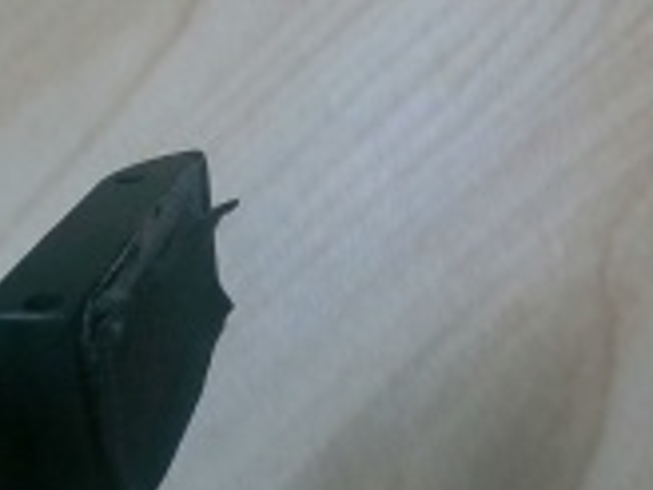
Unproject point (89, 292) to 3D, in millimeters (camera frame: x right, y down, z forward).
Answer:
(-20, 4, 77)

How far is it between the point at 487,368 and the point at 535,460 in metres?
0.016

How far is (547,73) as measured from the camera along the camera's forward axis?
6.33 inches

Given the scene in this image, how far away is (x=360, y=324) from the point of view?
14.4cm

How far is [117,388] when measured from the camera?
0.077 meters

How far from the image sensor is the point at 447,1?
6.70 inches

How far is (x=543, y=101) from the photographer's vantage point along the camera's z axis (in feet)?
0.520

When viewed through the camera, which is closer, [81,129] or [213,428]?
[213,428]

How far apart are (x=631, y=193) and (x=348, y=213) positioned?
50 mm

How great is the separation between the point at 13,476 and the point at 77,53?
4.49 inches

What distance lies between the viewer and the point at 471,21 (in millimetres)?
167

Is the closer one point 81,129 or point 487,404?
point 487,404

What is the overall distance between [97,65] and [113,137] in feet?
0.056

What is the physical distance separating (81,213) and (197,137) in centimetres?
7.3

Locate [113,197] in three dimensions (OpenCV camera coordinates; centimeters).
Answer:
(-2.2, -0.5, 9.5)

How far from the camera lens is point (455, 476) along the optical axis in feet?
0.435

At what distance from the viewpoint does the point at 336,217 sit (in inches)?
6.03

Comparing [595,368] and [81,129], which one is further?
[81,129]

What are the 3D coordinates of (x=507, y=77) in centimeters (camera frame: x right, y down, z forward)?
(3.5, -3.2, 16.1)

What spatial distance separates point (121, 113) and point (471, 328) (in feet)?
0.254

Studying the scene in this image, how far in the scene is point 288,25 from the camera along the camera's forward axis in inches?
6.75
